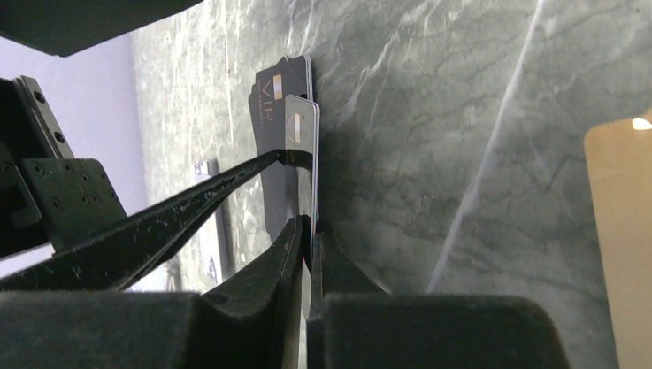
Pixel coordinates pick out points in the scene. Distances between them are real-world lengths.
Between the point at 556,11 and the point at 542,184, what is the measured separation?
1.43 inches

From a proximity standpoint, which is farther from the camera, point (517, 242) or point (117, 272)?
point (117, 272)

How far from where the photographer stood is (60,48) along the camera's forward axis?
16.5 cm

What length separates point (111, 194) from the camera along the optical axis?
0.183 m

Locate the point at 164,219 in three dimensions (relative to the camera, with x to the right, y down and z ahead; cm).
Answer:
(-6.1, 1.3, 14.5)

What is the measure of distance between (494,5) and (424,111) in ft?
0.107

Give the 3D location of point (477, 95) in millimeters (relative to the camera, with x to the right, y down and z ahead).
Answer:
(38, -23, 97)

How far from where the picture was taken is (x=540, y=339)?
3.1 centimetres

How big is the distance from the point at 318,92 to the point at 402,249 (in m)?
0.075

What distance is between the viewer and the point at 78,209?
15.5cm

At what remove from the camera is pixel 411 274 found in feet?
0.409

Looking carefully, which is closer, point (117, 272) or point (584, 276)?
point (584, 276)

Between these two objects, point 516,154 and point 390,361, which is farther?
point 516,154

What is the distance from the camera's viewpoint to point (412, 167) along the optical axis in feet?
0.391

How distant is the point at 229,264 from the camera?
29.8cm

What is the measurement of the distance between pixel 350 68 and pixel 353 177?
1.58 inches

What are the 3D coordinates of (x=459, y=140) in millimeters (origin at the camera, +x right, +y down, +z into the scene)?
(36, -12, 103)

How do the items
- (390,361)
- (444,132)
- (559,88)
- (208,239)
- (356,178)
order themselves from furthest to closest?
(208,239)
(356,178)
(444,132)
(559,88)
(390,361)

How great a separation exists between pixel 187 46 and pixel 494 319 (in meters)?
0.358

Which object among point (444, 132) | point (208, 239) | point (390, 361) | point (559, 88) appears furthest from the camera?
point (208, 239)

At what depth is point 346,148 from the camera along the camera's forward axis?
0.148 m

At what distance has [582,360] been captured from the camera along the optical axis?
0.269 feet

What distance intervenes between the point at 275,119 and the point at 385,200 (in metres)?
0.078
